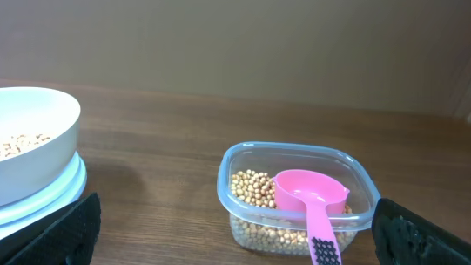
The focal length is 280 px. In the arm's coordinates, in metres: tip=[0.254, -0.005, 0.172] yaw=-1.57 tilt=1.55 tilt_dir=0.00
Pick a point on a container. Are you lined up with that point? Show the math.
Container: at (270, 224)
Spot straight below the gripper: below the image
Offset right in the image: about 0.039 m
Offset up in the image: about 0.107 m
Image right, in the arm's axes = (cos(yaw), sin(yaw)) = (cos(-1.57), sin(-1.57)) = (0.001, -1.000)
Image up, in the arm's axes = (-sin(yaw), cos(yaw)) = (1.000, 0.001)
Move = offset right * image right + offset up * image up = 0.039 * (0.001, -1.000) + 0.107 * (1.000, 0.001) = (0.107, -0.039) m
New position = tip + move = (0.254, -0.005) + (0.107, -0.039) = (0.361, -0.044) m
Length of the move = sqrt(0.107^2 + (-0.039)^2) = 0.114 m
Lined up (within 0.02 m)? 0.114 >= 0.02, so no
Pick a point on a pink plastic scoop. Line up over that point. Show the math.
Pink plastic scoop: at (297, 199)
Spot straight below the gripper: below the image
Offset right in the image: about 0.066 m
Offset up in the image: about 0.133 m
Image right, in the arm's axes = (cos(yaw), sin(yaw)) = (cos(-1.57), sin(-1.57)) = (0.001, -1.000)
Image up, in the arm's axes = (-sin(yaw), cos(yaw)) = (1.000, 0.001)
Move = offset right * image right + offset up * image up = 0.066 * (0.001, -1.000) + 0.133 * (1.000, 0.001) = (0.133, -0.066) m
New position = tip + move = (0.254, -0.005) + (0.133, -0.066) = (0.387, -0.071) m
Length of the move = sqrt(0.133^2 + (-0.066)^2) = 0.148 m
Lined up before the move (within 0.02 m)? 0.148 >= 0.02, so no
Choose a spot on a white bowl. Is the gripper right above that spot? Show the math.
White bowl: at (7, 112)
Spot straight below the gripper: below the image
Offset right in the image: about -0.278 m
Offset up in the image: about 0.237 m
Image right, in the arm's axes = (cos(yaw), sin(yaw)) = (cos(-1.57), sin(-1.57)) = (0.001, -1.000)
Image up, in the arm's axes = (-sin(yaw), cos(yaw)) = (1.000, 0.001)
Move = offset right * image right + offset up * image up = -0.278 * (0.001, -1.000) + 0.237 * (1.000, 0.001) = (0.237, 0.278) m
New position = tip + move = (0.254, -0.005) + (0.237, 0.278) = (0.491, 0.273) m
Length of the move = sqrt(0.237^2 + 0.278^2) = 0.365 m
Lined up (within 0.02 m)? 0.365 >= 0.02, so no
